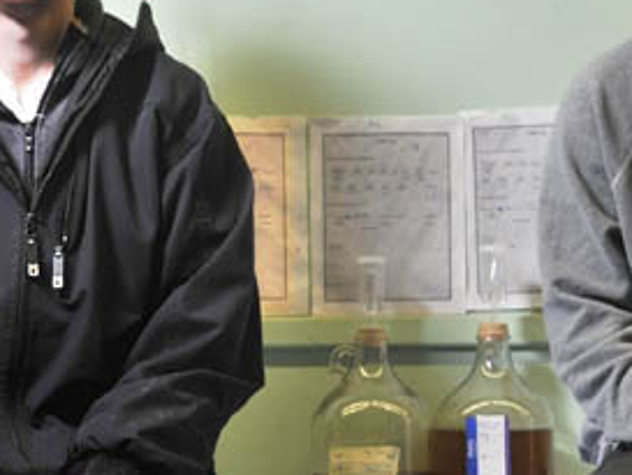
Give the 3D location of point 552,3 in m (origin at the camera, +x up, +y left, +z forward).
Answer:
(0.31, -0.31, 2.22)

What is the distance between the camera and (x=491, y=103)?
224 cm

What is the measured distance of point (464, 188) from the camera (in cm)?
224

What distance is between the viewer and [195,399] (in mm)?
1801

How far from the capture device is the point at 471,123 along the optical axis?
2.23m

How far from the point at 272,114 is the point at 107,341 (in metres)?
0.51

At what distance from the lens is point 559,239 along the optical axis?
73.8 inches

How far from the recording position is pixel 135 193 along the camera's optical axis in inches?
74.7

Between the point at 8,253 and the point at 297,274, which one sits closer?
the point at 8,253

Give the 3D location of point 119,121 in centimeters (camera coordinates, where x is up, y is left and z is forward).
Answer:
(13, 22, 193)

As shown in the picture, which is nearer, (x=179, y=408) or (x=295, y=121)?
(x=179, y=408)

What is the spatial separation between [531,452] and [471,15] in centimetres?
59

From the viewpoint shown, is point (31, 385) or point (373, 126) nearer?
point (31, 385)

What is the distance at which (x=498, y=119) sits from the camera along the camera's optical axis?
7.31ft

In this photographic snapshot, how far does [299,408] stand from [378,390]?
0.55 ft

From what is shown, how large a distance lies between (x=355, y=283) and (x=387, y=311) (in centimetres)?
6

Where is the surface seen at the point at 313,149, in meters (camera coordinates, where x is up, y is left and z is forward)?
(0.12, 0.00, 2.26)

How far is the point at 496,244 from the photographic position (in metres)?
2.23

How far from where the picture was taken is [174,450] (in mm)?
1777

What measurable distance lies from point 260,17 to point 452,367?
53 centimetres

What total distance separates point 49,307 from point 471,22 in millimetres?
728
